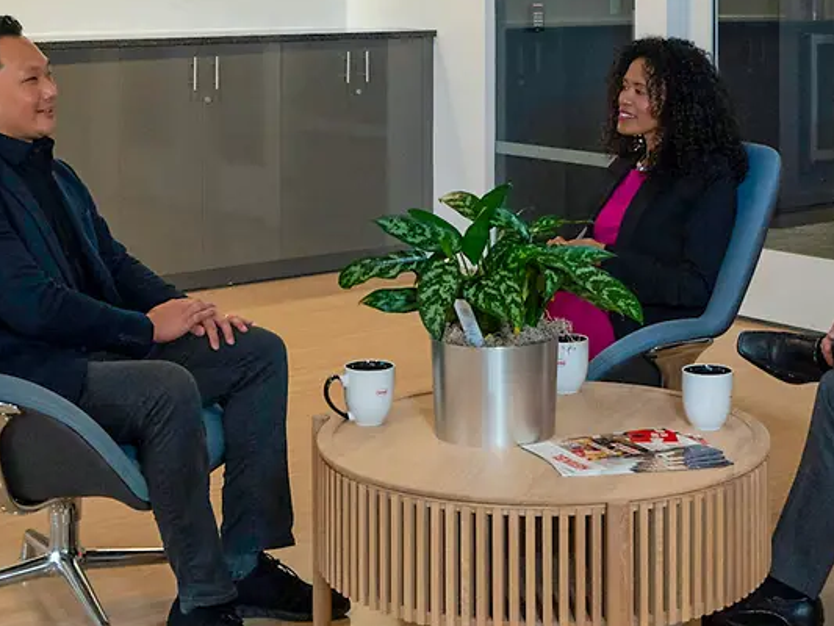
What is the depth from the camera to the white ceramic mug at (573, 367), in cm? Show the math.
Opposite edges: (573, 333), (572, 394)
Real span across the line of sight ≈ 14.0 cm
Apparent span = sqrt((573 - 572)^2 + (394 - 333)^2) = 61 px
Focal length ≈ 1770 px
Distance from the camera = focal length * real span / apparent span = 1770 * 14.0 / 61 = 406.2 cm
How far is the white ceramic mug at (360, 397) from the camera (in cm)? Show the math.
Opposite edges: (322, 391), (394, 391)
Real span across the line of sight ≈ 15.3 cm
Apparent span = 394 - 322 = 72 px
Distance from the camera = focal length * real span / apparent span = 1770 * 15.3 / 72 = 376.1 cm
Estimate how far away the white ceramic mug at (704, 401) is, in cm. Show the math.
Opposite edges: (707, 363), (707, 431)
Real span across the line of sight ≈ 14.2 cm
Apparent span = 431 - 363 = 68 px
Distance from the camera = focal length * real span / apparent span = 1770 * 14.2 / 68 = 369.6 cm
